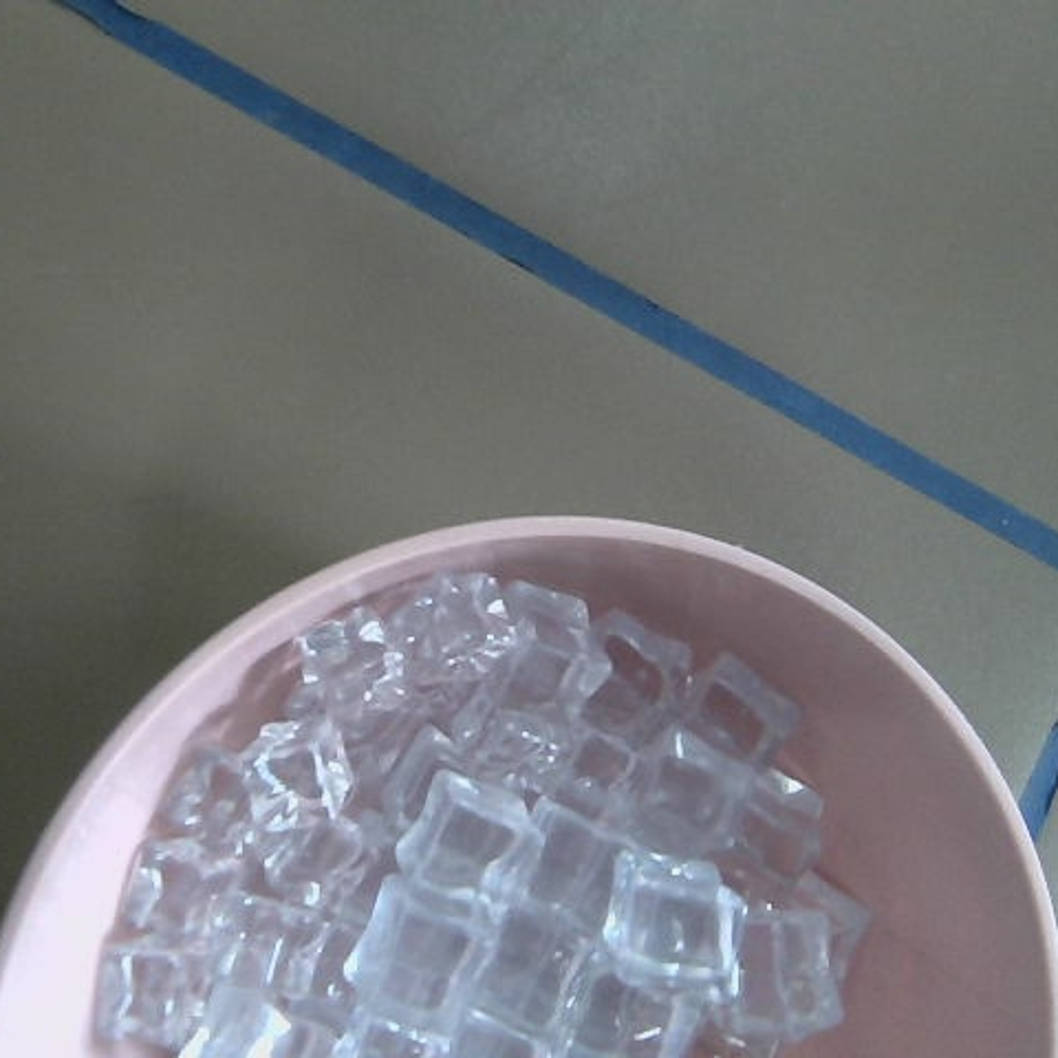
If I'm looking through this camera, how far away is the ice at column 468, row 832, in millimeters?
226 mm

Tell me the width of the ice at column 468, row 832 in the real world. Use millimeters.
22 mm

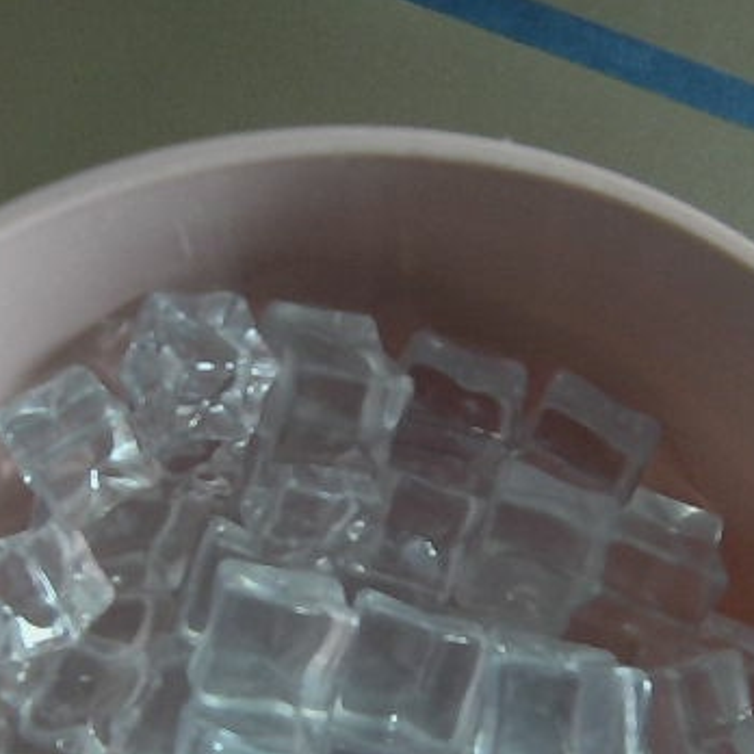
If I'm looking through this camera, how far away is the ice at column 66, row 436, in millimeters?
166 mm

